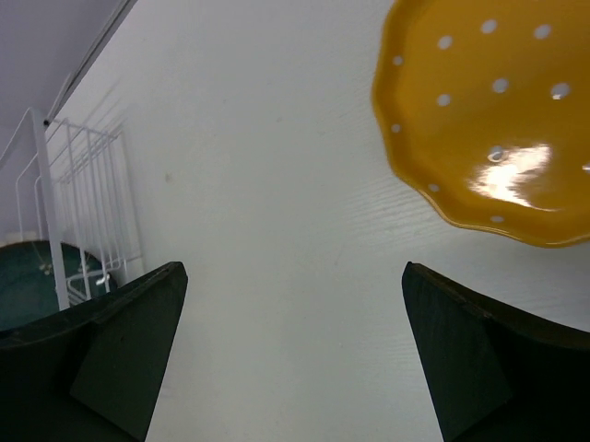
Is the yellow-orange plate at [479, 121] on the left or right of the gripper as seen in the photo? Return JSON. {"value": "right"}
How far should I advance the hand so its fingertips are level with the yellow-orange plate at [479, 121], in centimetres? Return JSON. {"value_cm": 10.4}
